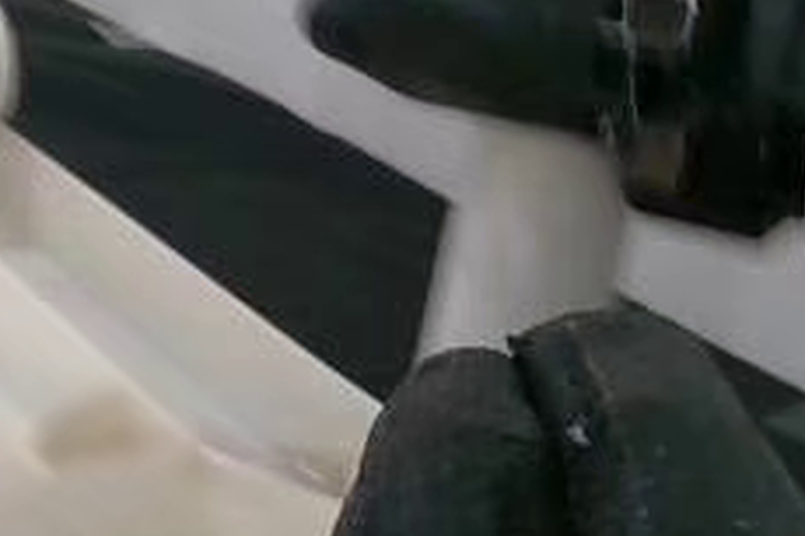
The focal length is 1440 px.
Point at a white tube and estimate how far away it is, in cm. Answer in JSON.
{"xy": [537, 229], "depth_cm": 28.6}
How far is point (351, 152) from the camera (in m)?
0.696
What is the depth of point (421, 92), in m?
0.277
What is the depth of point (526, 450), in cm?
7.7
